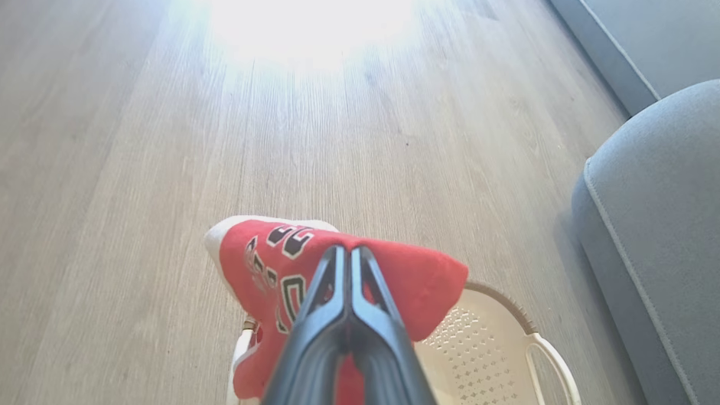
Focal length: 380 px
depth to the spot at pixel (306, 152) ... 25.2in
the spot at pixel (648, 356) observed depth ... 19.7in
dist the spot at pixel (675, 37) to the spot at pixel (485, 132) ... 22.3in
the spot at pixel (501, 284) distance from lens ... 23.3in
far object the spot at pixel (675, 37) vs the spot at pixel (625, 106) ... the spot at pixel (625, 106)
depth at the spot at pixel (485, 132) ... 32.3in
